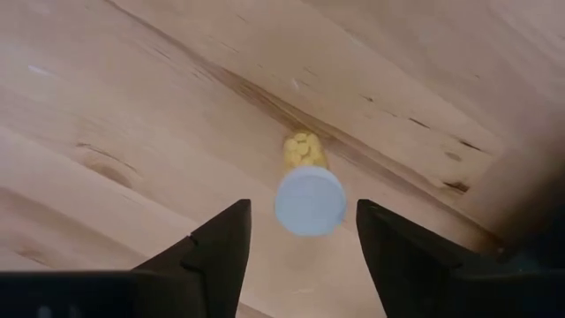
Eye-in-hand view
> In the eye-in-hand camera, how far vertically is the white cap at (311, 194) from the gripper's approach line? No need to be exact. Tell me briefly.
Estimate: 10 mm up.
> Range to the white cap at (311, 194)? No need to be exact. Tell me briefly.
Estimated at 100 mm.
